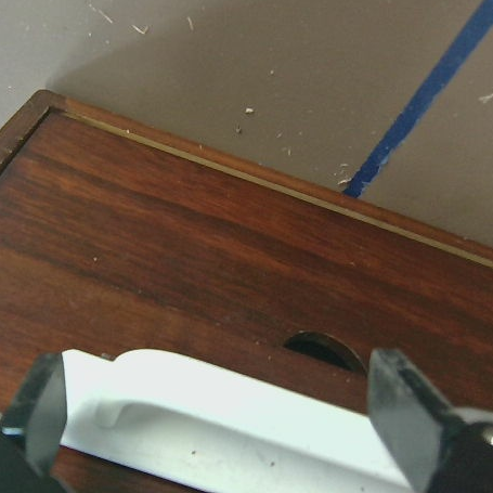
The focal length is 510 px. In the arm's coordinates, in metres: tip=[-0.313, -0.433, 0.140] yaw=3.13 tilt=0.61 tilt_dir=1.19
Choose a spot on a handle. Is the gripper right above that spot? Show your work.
Handle: pixel (258, 407)
Going straight down, the gripper lands at: (274, 115)
Error right in the picture ≈ 0.015 m (as if seen from straight overhead; perspective puts the point's pixel left of the landing spot)
Error up in the picture ≈ -0.023 m
Picture right, in the arm's axes = (cos(yaw), sin(yaw)) = (cos(3.13), sin(3.13)) = (-1.000, 0.012)
Picture up, in the arm's axes = (-sin(yaw), cos(yaw)) = (-0.012, -1.000)
Move = error right × picture right + error up × picture up = 0.015 × (-1.000, 0.012) + (-0.023) × (-0.012, -1.000) = (-0.015, 0.023) m
Target = tip + move = (-0.313, -0.433) + (-0.015, 0.023) = (-0.328, -0.410) m
Length of the move = √((-0.015)² + 0.023²) = 0.027 m
Lined up (within 0.02 m)? 0.027 ≥ 0.02, so no
